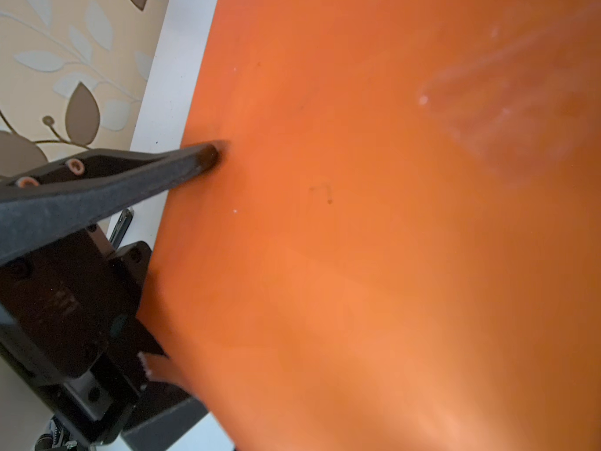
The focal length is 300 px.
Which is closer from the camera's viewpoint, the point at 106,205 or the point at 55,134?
the point at 106,205

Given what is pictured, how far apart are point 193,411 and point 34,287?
0.251 ft

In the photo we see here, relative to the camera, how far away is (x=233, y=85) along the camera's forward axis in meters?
0.099

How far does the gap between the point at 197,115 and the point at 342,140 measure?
82 mm

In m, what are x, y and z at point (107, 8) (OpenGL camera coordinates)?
(-0.386, 0.406, -0.549)

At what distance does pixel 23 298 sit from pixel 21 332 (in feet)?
0.036

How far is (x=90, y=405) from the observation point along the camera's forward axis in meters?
0.122

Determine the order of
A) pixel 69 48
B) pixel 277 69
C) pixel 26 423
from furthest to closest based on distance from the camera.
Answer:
1. pixel 69 48
2. pixel 26 423
3. pixel 277 69

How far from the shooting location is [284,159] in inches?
2.72

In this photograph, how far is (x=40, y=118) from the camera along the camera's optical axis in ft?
1.651

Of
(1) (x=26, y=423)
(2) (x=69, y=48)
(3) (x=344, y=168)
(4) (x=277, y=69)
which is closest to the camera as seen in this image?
(3) (x=344, y=168)

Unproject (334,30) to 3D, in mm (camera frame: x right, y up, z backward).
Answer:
(7, 41, -66)

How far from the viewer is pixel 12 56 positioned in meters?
0.465

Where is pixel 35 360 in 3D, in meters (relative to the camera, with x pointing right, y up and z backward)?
(-0.099, -0.047, -0.101)

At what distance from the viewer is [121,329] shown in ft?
0.438

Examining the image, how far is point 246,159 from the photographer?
0.083m

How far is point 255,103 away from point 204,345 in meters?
0.065

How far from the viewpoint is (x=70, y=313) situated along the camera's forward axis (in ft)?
0.367

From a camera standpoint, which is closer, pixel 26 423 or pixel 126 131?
pixel 26 423

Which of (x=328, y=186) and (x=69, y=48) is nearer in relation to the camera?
(x=328, y=186)

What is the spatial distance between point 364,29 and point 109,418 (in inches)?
6.69

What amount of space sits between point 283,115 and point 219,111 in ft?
0.134

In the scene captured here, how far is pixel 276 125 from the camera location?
0.247 feet
